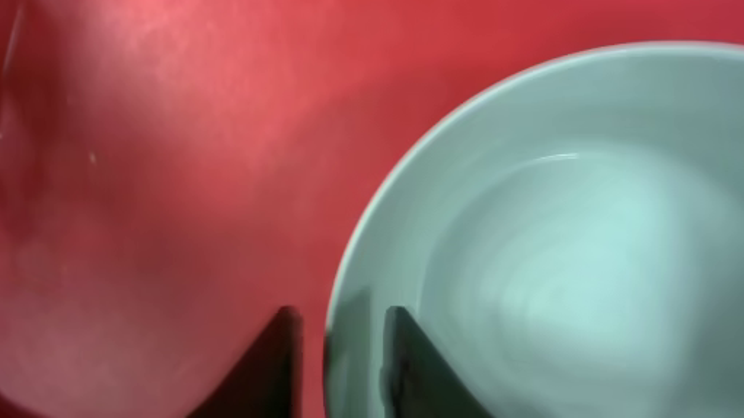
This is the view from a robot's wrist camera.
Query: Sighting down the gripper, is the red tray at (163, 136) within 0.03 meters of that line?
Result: No
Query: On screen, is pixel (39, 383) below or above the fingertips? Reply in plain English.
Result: In the picture, pixel (39, 383) is below the fingertips.
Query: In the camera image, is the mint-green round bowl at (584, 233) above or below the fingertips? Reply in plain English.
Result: In the camera image, the mint-green round bowl at (584, 233) is above the fingertips.
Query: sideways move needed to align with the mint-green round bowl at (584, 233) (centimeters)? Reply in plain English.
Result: In the left-right direction, the mint-green round bowl at (584, 233) is displaced from the claw by 6.1 centimeters right.
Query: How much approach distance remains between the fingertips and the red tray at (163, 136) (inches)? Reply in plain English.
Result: For the fingertips to be even with the red tray at (163, 136), the arm must advance 2.7 inches.
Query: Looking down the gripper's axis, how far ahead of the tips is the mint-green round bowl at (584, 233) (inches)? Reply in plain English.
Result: Moving straight along its axis, the tool tip reaches the level of the mint-green round bowl at (584, 233) after 1.1 inches.
